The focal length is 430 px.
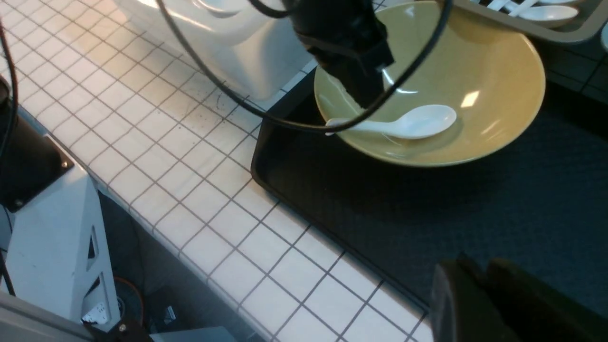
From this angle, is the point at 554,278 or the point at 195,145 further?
the point at 195,145

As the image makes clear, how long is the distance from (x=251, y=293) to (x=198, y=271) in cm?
6.6

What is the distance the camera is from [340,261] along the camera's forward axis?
0.444 meters

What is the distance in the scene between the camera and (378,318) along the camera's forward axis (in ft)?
1.350

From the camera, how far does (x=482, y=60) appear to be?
0.463m

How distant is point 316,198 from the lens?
48.2 cm

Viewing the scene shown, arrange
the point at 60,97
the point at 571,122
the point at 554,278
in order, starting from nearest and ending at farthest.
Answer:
the point at 554,278, the point at 571,122, the point at 60,97

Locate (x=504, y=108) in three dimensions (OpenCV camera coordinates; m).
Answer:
(0.190, -0.070, 0.431)

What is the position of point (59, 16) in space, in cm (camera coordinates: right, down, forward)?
(-43.2, -27.6, 73.6)

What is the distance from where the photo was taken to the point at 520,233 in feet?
1.401

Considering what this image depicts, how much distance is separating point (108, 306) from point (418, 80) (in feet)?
1.708

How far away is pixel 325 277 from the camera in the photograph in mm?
439

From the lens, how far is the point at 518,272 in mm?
99

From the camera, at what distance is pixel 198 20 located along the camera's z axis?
44.5cm

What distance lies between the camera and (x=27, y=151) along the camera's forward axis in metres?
0.521

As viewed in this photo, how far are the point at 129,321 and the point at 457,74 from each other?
440 millimetres

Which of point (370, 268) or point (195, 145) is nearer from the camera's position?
point (370, 268)

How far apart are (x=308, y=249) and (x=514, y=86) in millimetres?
266

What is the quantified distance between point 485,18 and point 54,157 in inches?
21.43

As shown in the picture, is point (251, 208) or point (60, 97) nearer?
point (251, 208)

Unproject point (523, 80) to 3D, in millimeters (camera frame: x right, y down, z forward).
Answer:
(206, -97, 425)

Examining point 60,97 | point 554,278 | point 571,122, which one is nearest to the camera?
point 554,278

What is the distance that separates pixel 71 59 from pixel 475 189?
2.043 ft
